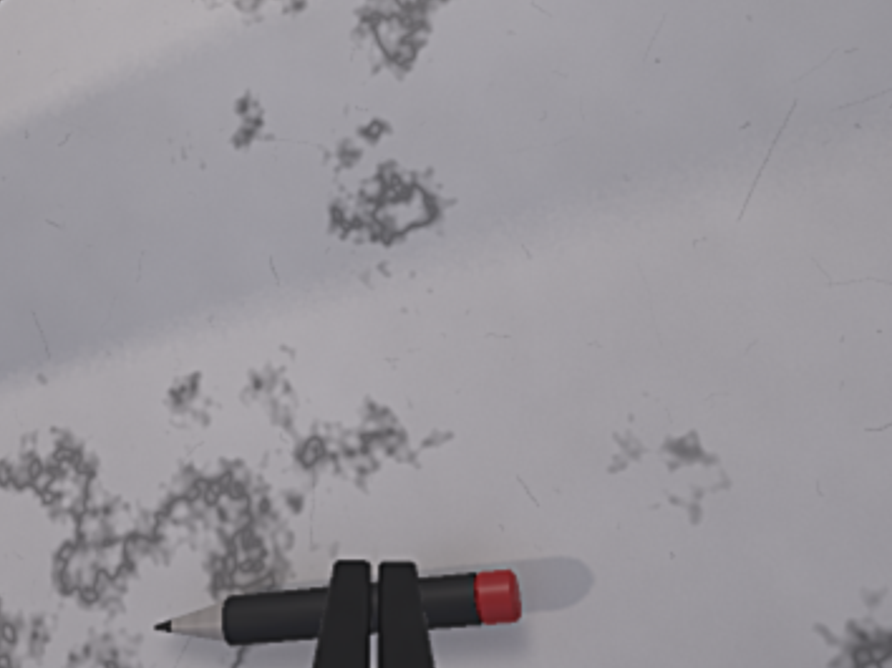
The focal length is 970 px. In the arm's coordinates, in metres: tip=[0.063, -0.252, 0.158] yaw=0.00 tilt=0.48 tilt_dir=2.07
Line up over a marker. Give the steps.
Marker: pixel (306, 603)
Going straight down, the gripper lands at: (453, 536)
Offset right in the image ≈ -0.032 m
Offset up in the image ≈ -0.015 m
Image right, in the arm's axes = (cos(yaw), sin(yaw)) = (cos(0.00), sin(0.00)) = (1.000, 0.000)
Image up, in the arm's axes = (-sin(yaw), cos(yaw)) = (0.000, 1.000)
Move = offset right × image right + offset up × image up = -0.032 × (1.000, 0.000) + (-0.015) × (0.000, 1.000) = (-0.032, -0.015) m
Target = tip + move = (0.063, -0.252) + (-0.032, -0.015) = (0.031, -0.267) m
Length of the move = √((-0.032)² + (-0.015)²) = 0.035 m
Lined up to begin with (within 0.02 m)? 0.035 ≥ 0.02, so no
